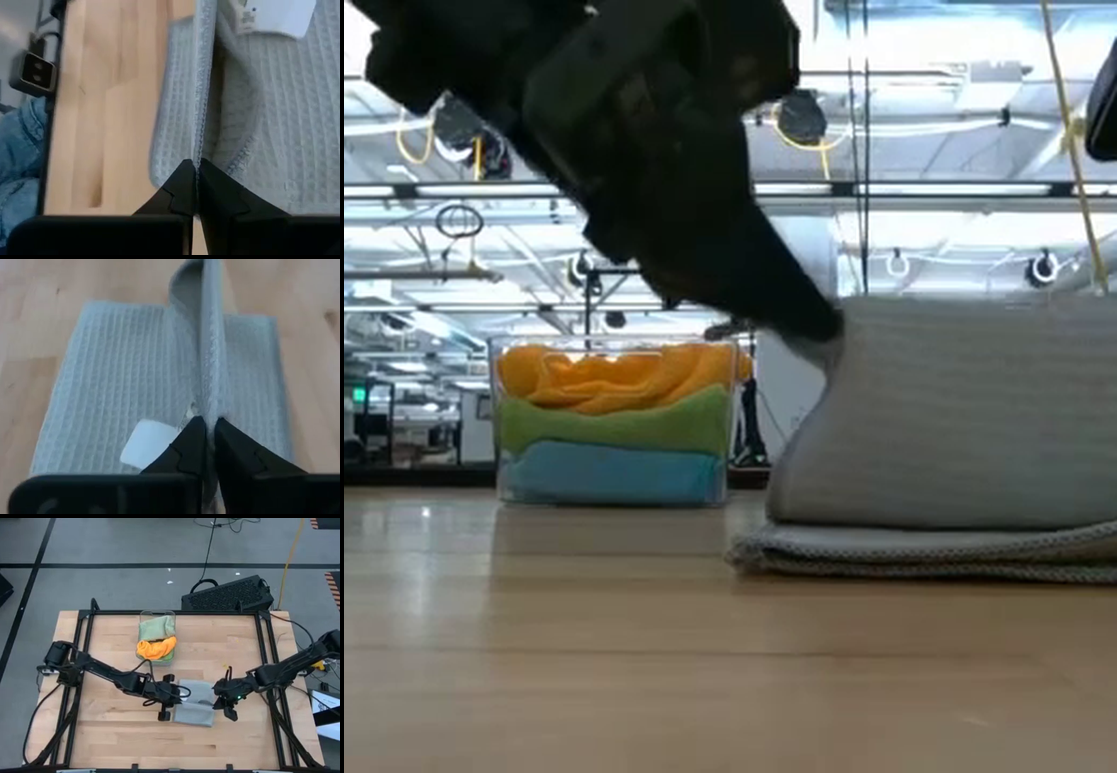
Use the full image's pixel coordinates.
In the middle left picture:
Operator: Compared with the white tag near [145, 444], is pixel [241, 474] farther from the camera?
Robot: no
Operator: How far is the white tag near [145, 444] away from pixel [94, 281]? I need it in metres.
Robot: approx. 0.204 m
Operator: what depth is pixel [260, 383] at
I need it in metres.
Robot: approx. 0.201 m
